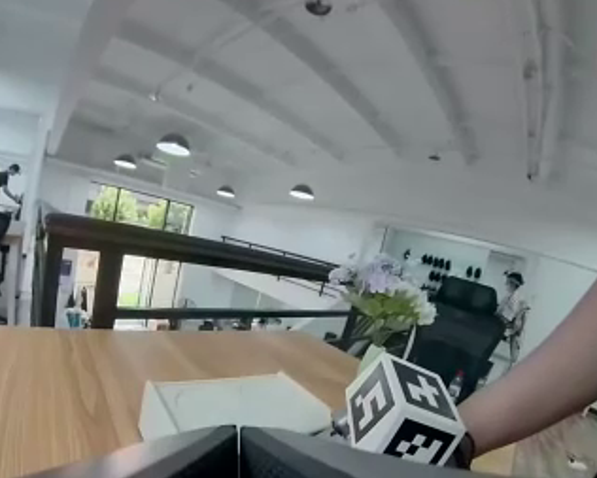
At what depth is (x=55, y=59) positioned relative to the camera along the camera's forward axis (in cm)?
291.9

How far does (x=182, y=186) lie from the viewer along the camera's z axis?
6.212 m

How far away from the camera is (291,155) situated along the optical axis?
6.713 m

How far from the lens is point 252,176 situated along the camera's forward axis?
6.981 m

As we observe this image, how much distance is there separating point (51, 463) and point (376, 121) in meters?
5.752

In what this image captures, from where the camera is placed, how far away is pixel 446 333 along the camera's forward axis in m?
1.660

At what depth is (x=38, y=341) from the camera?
404mm

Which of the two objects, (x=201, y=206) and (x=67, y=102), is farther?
(x=201, y=206)

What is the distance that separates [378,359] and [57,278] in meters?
0.707

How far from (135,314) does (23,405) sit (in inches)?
18.30

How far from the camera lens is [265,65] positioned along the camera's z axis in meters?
4.087

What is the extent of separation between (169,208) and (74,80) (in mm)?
4029

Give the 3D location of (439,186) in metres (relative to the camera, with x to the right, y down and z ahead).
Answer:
(2.924, -1.142, 5.937)

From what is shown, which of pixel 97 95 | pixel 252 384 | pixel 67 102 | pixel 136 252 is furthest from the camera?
pixel 97 95

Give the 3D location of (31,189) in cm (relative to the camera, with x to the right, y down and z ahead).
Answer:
(-409.9, -97.9, 335.1)

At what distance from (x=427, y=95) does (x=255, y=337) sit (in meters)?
4.413

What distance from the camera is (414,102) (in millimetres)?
4296

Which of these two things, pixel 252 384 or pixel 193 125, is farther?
pixel 193 125

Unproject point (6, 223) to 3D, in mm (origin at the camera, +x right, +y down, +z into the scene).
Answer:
(-1636, -168, 1137)

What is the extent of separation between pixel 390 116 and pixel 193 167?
4.185 metres

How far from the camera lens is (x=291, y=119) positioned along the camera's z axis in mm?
5412

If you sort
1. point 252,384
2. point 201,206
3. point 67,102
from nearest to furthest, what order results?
point 252,384 < point 67,102 < point 201,206

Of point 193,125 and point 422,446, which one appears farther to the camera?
point 193,125
